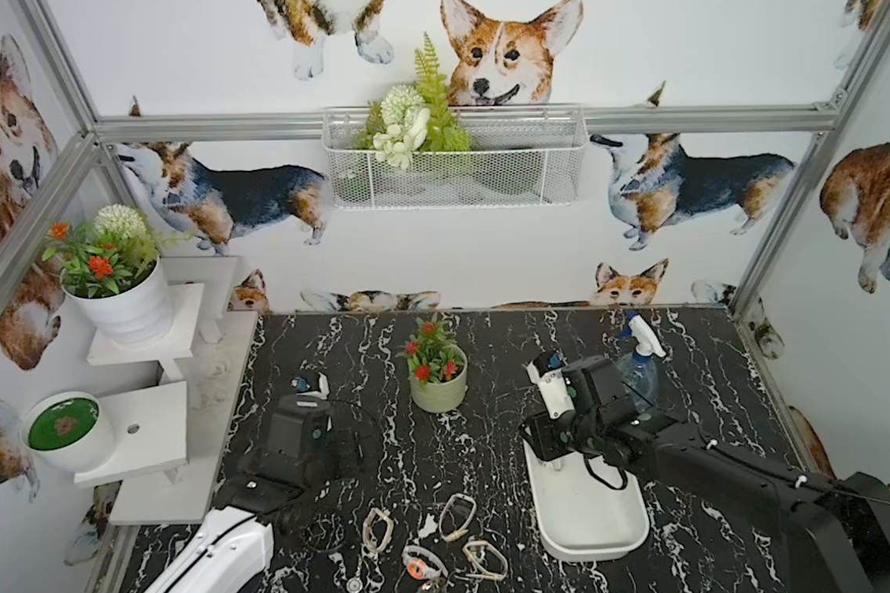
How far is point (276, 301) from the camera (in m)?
1.262
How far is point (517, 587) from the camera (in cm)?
87.8
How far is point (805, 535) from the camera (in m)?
0.461
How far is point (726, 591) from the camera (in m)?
0.871
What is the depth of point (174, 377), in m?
1.004
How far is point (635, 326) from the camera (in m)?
0.975
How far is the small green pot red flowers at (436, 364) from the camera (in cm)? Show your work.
Real size ≈ 10.3 cm
Opposite edges: (407, 364), (466, 364)
Size in the image = 466 − 407 = 59 px
Focal length ≈ 590 px
Depth = focal length × real size ÷ size in the image = 590 × 10.3 ÷ 59 = 103.0 cm
